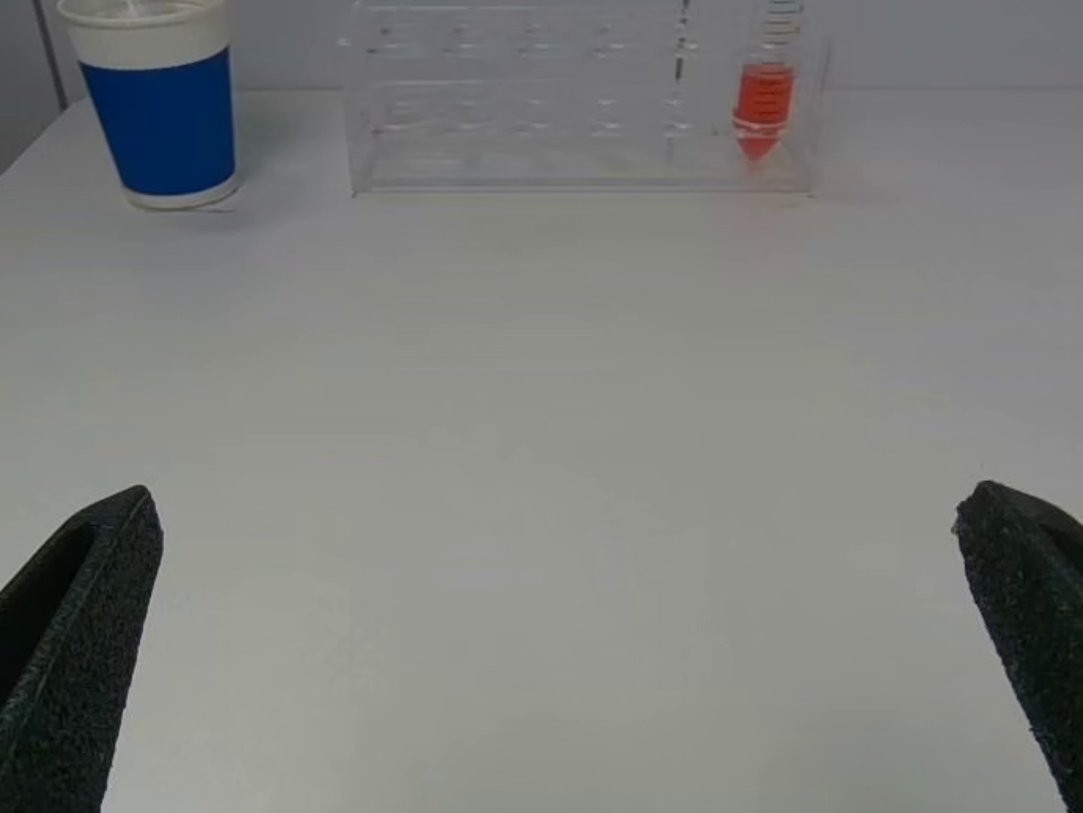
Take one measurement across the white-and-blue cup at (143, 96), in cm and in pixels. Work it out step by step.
True size ≈ 6.4 cm
Edge pixels: (93, 99), (230, 91)
Size in pixels = sqrt((230 - 93)^2 + (99 - 91)^2) = 137 px
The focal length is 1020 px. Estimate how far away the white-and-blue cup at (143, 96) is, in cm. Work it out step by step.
Distance = focal length * true size / size in pixels = 1020 * 6.4 / 137 = 47.6 cm
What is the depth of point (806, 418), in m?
0.37
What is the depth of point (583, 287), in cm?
44.5
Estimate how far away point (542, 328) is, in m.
0.42
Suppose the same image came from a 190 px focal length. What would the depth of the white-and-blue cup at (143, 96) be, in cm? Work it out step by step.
Distance = focal length * true size / size in pixels = 190 * 6.4 / 137 = 8.9 cm
